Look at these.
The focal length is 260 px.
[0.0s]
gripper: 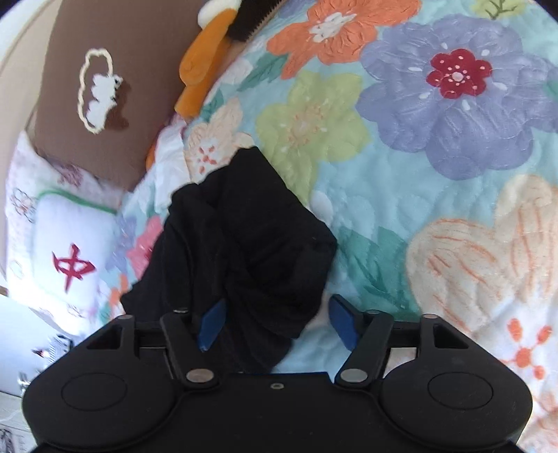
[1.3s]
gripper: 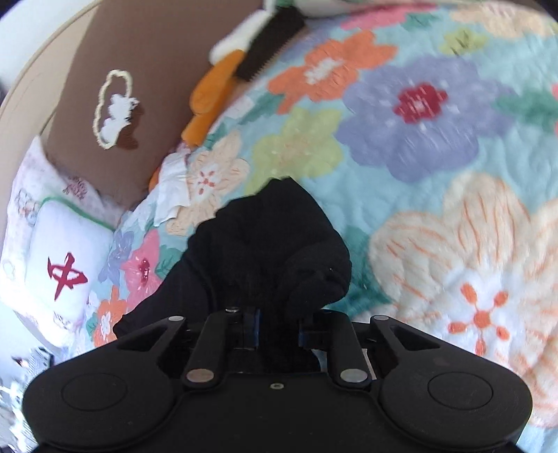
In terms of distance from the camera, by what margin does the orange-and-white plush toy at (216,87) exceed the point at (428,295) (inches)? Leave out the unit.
7.7
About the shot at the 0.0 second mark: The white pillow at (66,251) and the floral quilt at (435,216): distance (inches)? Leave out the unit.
26.8
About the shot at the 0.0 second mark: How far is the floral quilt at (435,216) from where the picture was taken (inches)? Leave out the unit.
4.6
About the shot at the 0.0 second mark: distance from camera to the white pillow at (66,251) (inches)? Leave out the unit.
18.5
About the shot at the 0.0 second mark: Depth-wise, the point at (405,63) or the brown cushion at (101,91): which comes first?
point at (405,63)
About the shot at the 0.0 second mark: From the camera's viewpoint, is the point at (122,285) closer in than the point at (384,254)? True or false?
false
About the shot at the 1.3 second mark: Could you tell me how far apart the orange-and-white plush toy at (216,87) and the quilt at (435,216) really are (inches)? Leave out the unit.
12.6
